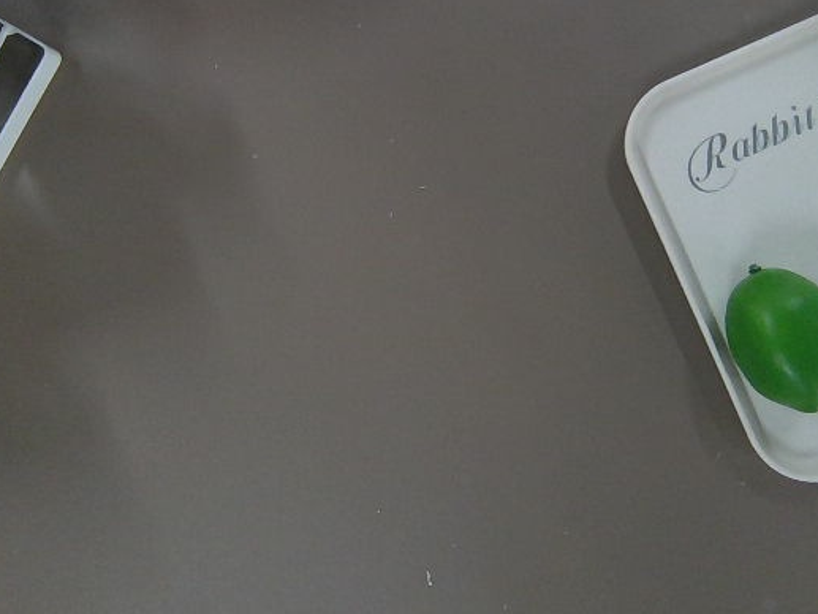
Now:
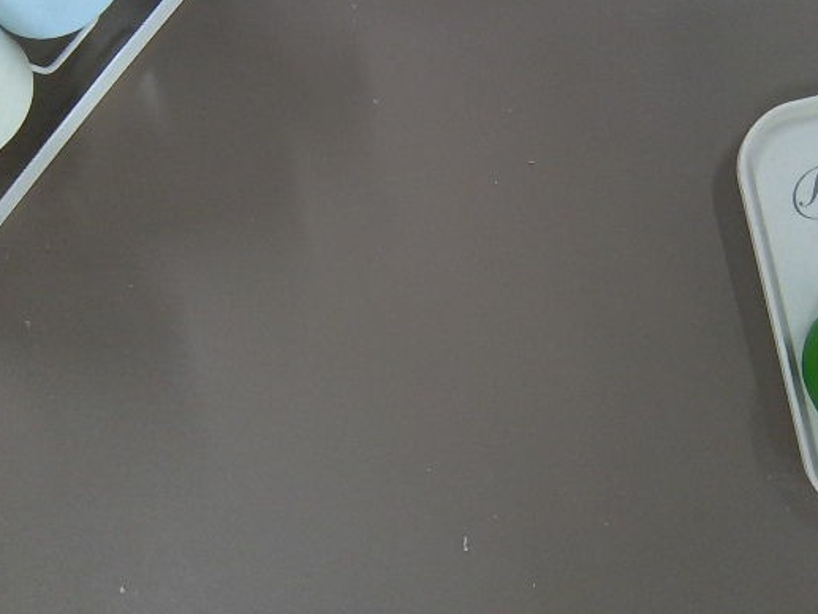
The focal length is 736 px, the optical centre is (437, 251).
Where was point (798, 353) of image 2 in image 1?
[722, 329]
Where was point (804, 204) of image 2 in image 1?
[701, 179]
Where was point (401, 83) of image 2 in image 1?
[277, 132]
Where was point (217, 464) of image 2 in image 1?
[166, 547]
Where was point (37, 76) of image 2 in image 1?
out of view
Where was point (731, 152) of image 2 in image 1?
[618, 141]
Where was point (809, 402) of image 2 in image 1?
[742, 376]
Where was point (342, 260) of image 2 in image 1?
[252, 320]
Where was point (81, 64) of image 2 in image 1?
out of view
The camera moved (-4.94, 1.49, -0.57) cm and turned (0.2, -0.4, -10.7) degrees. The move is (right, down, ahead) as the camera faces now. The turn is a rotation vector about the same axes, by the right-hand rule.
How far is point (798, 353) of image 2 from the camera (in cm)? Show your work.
Same point in image 1: (722, 329)
Lens distortion: small
Corrected for the turn = (722, 329) rotated by (-0.2, 0.4, 10.7) degrees = (708, 384)
Shift in x = 708 - 798 = -90 px
Pixels from centre = 708 - 437 = 271 px
Depth = (focal length * move right - pixels from centre * move ahead) / shift = (736 * (-4.94) - 271 * (-0.57)) / (-90) = (-3635.84 - (-154.47)) / (-90) = -3481.37 / (-90) = 38.7 cm
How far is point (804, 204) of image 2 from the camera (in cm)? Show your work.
Same point in image 1: (701, 179)
Lens distortion: small
Corrected for the turn = (701, 179) rotated by (-0.2, 0.4, 10.7) degrees = (715, 232)
Shift in x = 715 - 804 = -89 px
Pixels from centre = 715 - 437 = 278 px
Depth = (focal length * move right - pixels from centre * move ahead) / shift = (736 * (-4.94) - 278 * (-0.57)) / (-89) = (-3635.84 - (-158.46)) / (-89) = -3477.38 / (-89) = 39.1 cm
